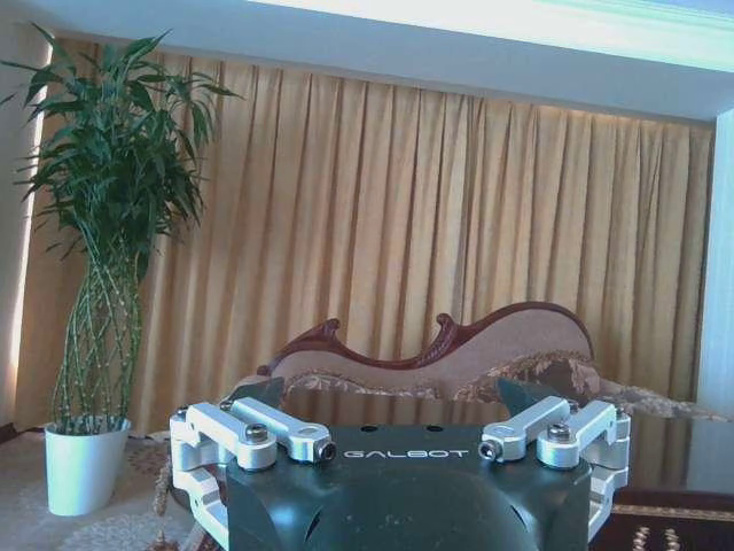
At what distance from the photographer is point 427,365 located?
225.8 centimetres

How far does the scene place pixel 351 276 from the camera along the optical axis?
278.7cm

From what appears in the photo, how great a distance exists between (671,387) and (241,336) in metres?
2.803

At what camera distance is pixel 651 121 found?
2994 mm

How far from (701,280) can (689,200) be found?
54.3cm

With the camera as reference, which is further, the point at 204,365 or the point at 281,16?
the point at 204,365

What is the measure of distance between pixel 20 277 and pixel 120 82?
1.368m

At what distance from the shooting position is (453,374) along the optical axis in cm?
221.2

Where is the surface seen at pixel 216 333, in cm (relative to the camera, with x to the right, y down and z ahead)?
(-91.6, 31.4, 270.6)

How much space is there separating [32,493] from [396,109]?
9.057ft

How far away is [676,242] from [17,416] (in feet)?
13.859

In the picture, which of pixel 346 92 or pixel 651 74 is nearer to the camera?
pixel 651 74

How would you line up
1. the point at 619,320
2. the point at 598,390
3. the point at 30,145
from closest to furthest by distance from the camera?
the point at 598,390
the point at 30,145
the point at 619,320

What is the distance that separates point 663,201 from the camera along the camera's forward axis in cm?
300.7

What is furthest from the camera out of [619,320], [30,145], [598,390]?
[619,320]

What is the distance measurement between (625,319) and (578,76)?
5.051ft

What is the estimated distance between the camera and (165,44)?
254.7 cm

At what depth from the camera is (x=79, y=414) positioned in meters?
2.035

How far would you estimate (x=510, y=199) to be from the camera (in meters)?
2.910

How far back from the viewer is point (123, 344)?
210.2cm

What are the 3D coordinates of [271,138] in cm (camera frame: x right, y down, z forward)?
(-59.4, -86.9, 274.5)

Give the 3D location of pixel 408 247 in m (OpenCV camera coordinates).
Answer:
(0.250, -0.210, 2.821)

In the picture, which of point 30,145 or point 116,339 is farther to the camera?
point 30,145
